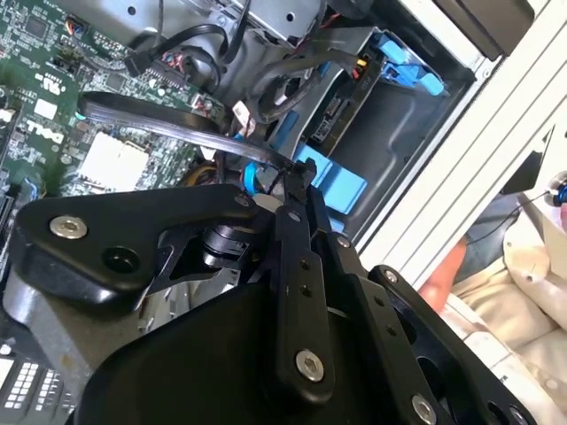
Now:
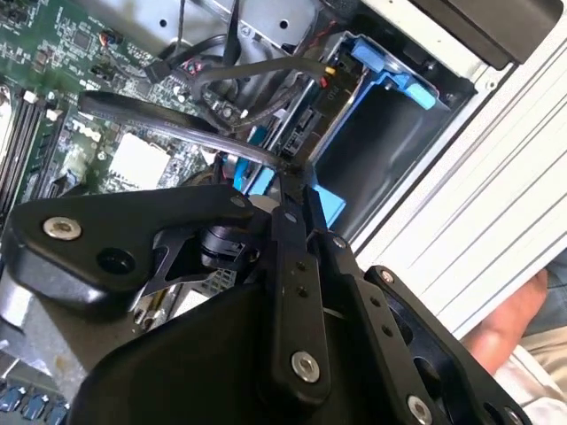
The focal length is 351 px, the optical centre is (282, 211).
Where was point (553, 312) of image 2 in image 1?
[468, 261]
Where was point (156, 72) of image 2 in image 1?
[137, 64]
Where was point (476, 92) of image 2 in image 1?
[475, 80]
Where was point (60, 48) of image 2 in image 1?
[8, 36]
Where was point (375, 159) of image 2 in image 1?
[370, 142]
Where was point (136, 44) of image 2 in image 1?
[104, 33]
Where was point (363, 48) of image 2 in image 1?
[391, 42]
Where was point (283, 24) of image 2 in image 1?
[289, 17]
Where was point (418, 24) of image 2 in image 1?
[439, 22]
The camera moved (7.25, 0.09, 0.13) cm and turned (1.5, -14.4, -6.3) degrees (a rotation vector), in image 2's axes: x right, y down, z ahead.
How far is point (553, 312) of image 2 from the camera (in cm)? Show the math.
In image 1: (468, 261)
Lens distortion: small
Corrected for the turn = (468, 261) rotated by (-1.5, 14.4, 6.3) degrees = (594, 311)
Shift in x = 594 - 553 = 41 px
Pixels from centre = 594 - 282 = 312 px
Depth = (focal length * move right - pixels from centre * move ahead) / shift = (351 * 7.25 - 312 * 0.13) / 41 = (2544.75 - 40.56) / 41 = 2504.19 / 41 = 61.1 cm
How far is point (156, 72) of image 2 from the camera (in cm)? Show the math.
In image 1: (137, 64)
Lens distortion: small
Corrected for the turn = (137, 64) rotated by (-1.5, 14.4, 6.3) degrees = (248, 74)
Shift in x = 248 - 156 = 92 px
Pixels from centre = 248 - 282 = -34 px
Depth = (focal length * move right - pixels from centre * move ahead) / shift = (351 * 7.25 - (-34) * 0.13) / 92 = (2544.75 - (-4.42)) / 92 = 2549.17 / 92 = 27.7 cm
